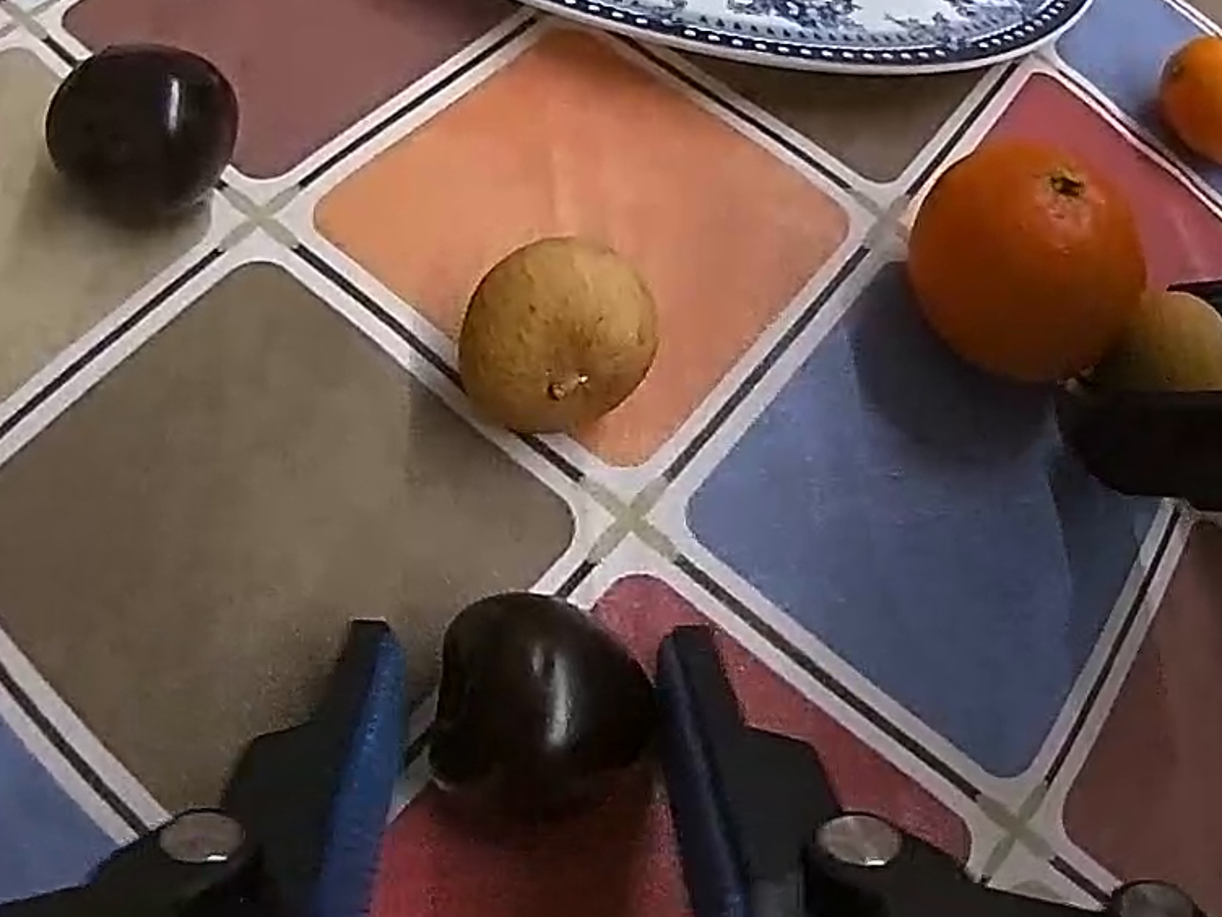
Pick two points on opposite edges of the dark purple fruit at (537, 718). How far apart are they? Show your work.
Real size ≈ 2.5 cm
Opposite edges: (504, 811), (578, 608)
Apparent size = √((578 - 504)² + (811 - 608)²) = 216 px
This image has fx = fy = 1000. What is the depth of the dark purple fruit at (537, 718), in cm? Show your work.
Distance from the camera = focal length · real size / apparent size = 1000 · 2.5 / 216 = 11.6 cm
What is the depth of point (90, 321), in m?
0.145
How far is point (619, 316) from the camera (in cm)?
12.9
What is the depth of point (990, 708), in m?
0.133
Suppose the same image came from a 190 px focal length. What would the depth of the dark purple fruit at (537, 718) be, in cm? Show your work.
Distance from the camera = focal length · real size / apparent size = 190 · 2.5 / 216 = 2.2 cm
